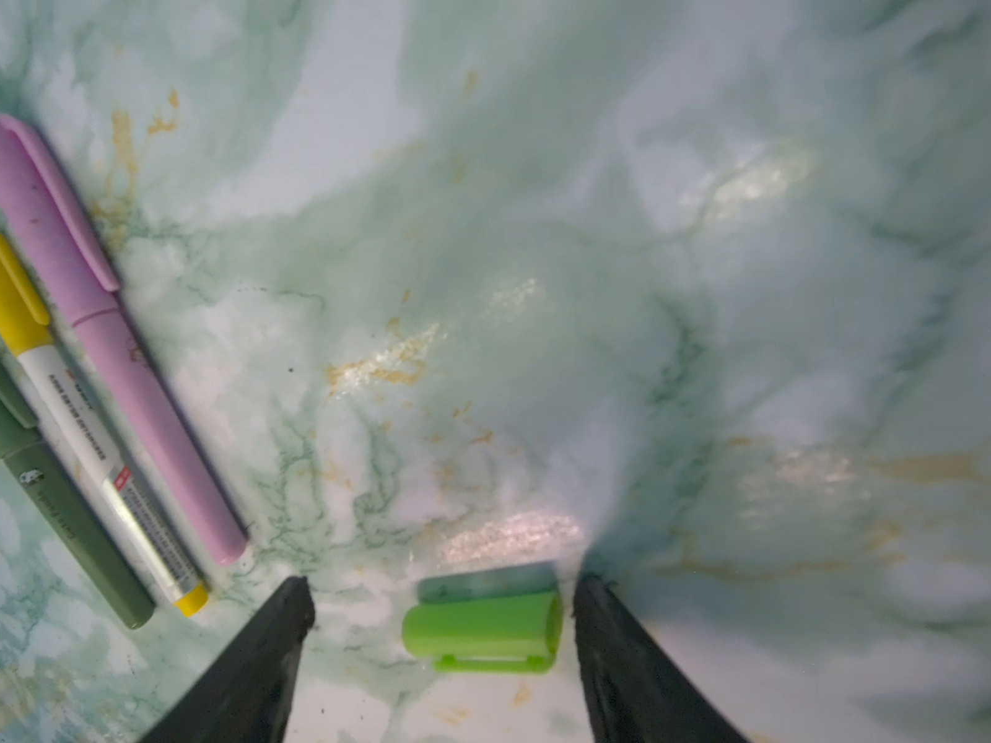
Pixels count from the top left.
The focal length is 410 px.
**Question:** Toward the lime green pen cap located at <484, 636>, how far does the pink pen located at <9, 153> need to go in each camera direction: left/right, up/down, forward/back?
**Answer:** 0.125 m to the right, 0.112 m down and 0.013 m back.

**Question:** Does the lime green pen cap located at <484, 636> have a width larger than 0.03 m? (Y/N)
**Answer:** N.

